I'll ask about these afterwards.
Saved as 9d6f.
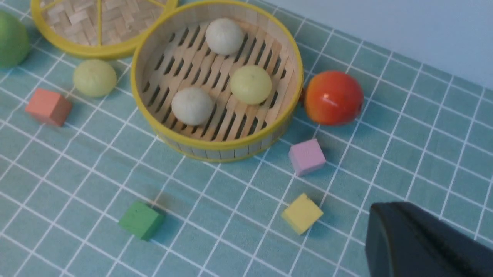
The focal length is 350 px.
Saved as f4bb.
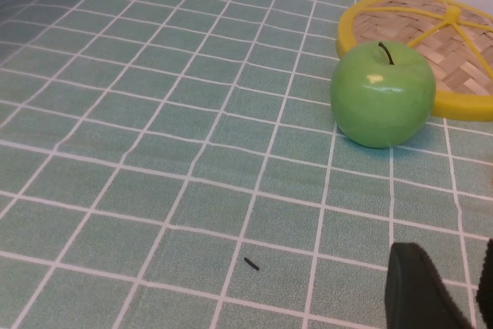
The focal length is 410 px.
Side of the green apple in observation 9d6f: left.
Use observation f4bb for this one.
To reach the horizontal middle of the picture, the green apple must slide left.
